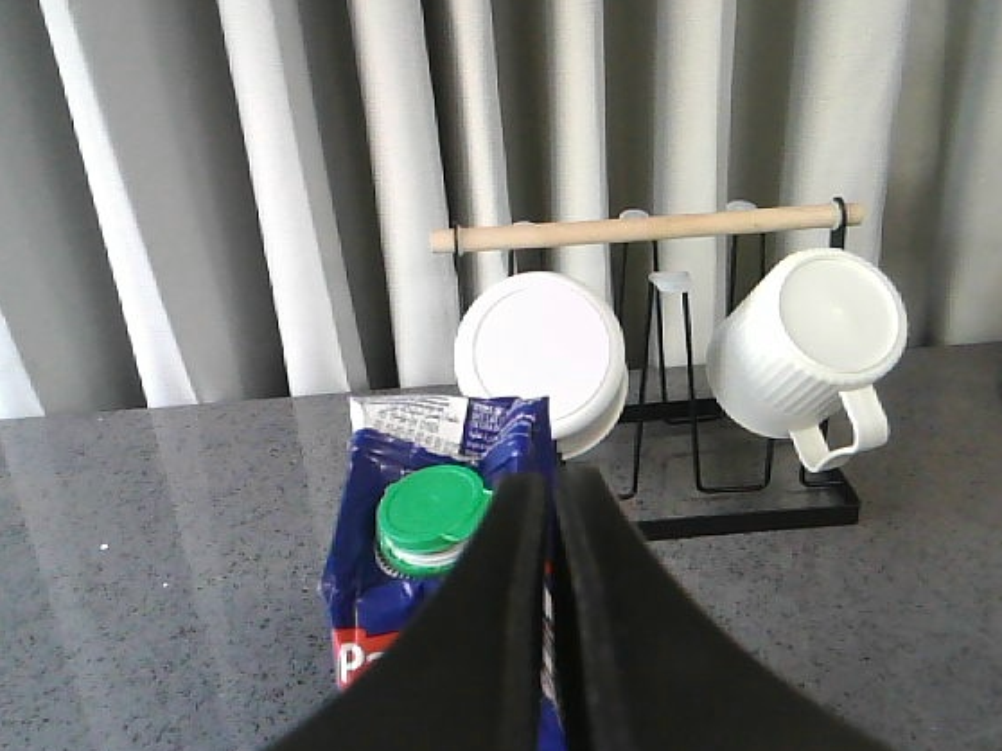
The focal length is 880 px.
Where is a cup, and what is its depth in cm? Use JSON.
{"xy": [799, 353], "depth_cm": 43.1}
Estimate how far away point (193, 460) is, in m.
0.603
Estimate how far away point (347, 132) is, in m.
0.609
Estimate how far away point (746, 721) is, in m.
0.063
